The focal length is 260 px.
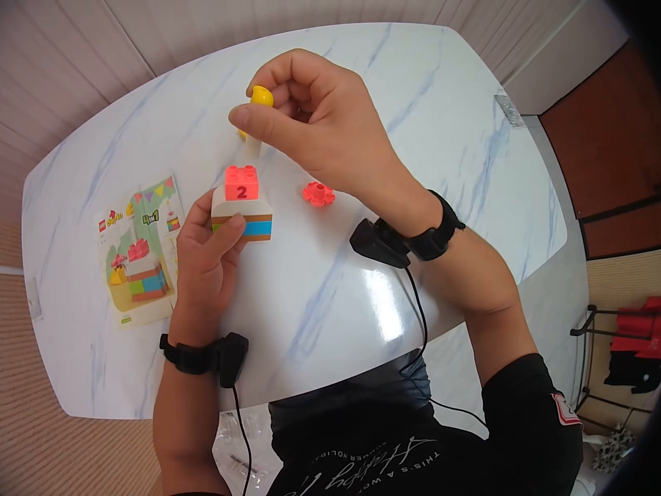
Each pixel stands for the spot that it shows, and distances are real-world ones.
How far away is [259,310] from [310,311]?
6.3 centimetres

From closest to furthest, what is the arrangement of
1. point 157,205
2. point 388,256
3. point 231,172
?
point 231,172, point 388,256, point 157,205

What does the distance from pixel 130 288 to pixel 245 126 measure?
0.987 ft

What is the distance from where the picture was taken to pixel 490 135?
0.378 meters

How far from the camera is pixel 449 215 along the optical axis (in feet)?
0.658

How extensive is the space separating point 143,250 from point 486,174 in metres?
0.554

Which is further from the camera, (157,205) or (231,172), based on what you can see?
(157,205)

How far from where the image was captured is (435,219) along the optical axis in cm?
19.1

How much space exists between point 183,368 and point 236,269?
0.140 metres

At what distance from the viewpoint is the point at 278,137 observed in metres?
0.148

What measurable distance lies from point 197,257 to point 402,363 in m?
0.384

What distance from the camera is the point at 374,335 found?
0.318m

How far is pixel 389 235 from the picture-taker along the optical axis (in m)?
0.236

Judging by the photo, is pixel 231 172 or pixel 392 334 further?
pixel 392 334

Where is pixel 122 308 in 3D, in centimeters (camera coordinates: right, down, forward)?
(-30.5, 9.4, 27.7)

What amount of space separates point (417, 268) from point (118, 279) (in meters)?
0.431

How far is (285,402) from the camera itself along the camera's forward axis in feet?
1.288

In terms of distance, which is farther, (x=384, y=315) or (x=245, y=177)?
(x=384, y=315)

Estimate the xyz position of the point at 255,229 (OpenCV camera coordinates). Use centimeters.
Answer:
(-7.9, -1.9, 26.3)

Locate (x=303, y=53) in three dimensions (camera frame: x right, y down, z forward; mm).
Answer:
(-14, -133, 135)

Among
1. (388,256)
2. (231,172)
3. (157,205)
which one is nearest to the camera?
(231,172)

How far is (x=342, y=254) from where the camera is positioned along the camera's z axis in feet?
1.068

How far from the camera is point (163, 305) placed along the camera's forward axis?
0.288m
